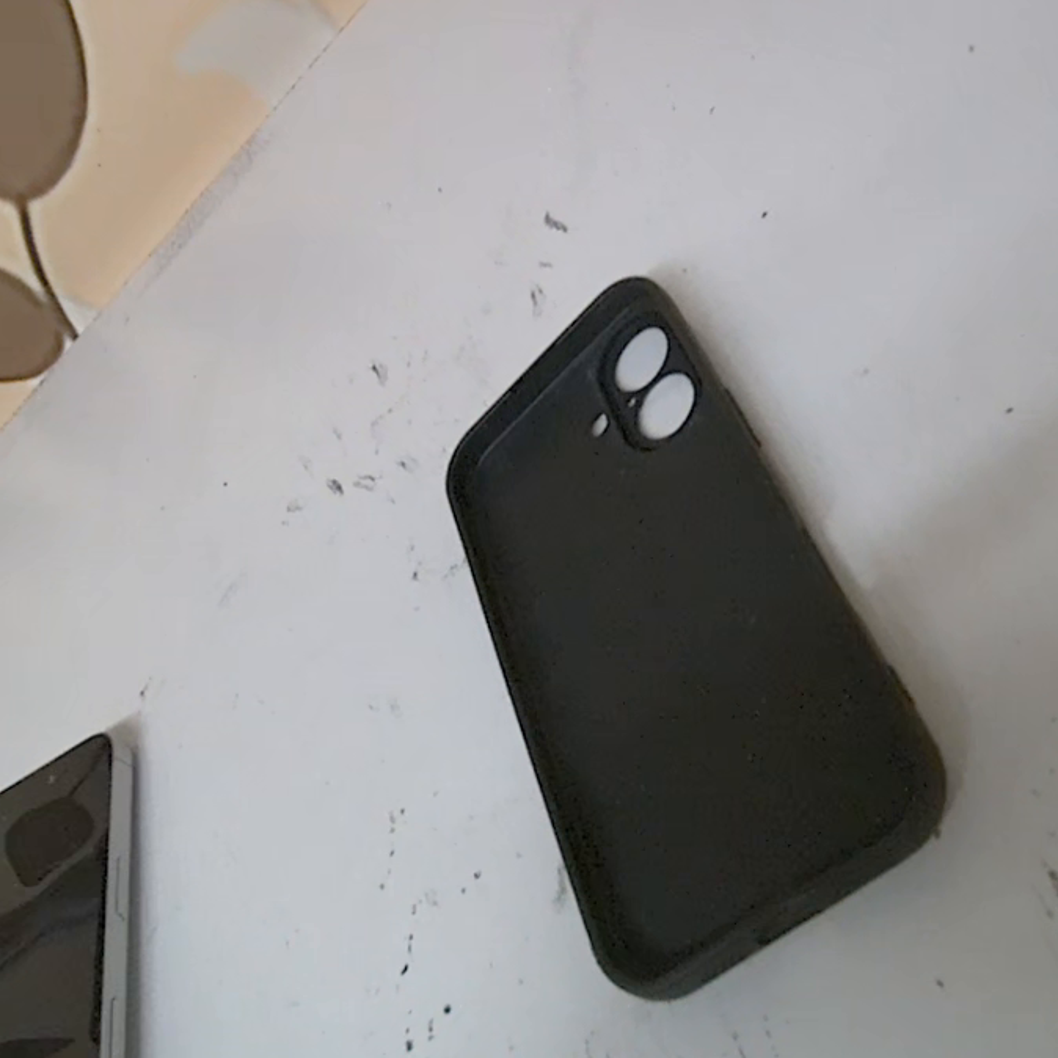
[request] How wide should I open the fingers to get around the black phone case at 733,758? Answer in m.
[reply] Around 0.075 metres
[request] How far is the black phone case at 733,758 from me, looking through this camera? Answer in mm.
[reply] Around 204 millimetres
